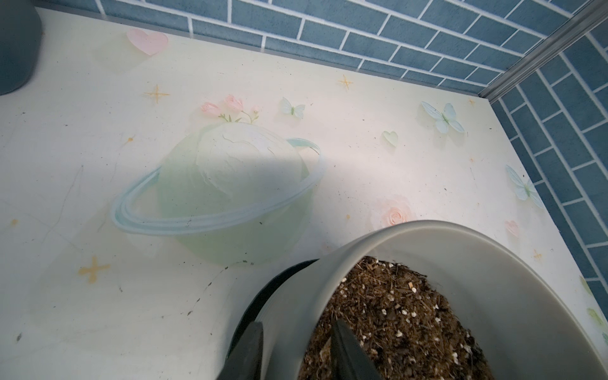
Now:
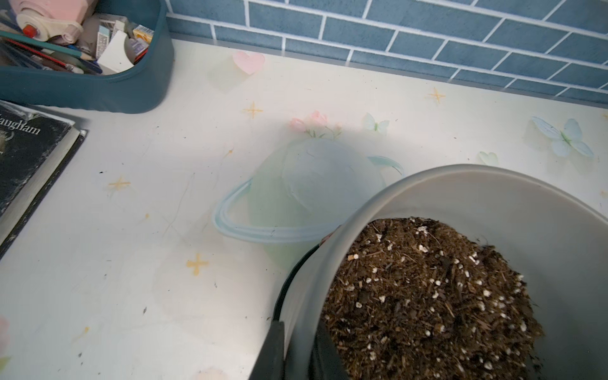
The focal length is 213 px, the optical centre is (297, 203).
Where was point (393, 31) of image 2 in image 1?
[300, 19]
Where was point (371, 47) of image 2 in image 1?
[282, 34]
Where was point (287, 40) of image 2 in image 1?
[193, 21]
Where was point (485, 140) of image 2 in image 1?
[387, 121]
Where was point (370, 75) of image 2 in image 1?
[285, 62]
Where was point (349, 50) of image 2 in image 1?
[261, 36]
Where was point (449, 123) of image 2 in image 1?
[358, 106]
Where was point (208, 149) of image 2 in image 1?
[99, 139]
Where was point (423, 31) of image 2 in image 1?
[328, 21]
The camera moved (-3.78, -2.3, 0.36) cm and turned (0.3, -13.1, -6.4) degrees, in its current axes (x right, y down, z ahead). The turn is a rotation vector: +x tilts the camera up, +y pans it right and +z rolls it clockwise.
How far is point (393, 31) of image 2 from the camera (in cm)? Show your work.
Same point in image 1: (300, 19)
Lens distortion: small, but non-square pixels can throw off triangulation
Depth ≈ 36.3 cm
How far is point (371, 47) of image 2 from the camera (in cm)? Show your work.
Same point in image 1: (282, 34)
Lens distortion: small, but non-square pixels can throw off triangulation
Depth ≈ 38.7 cm
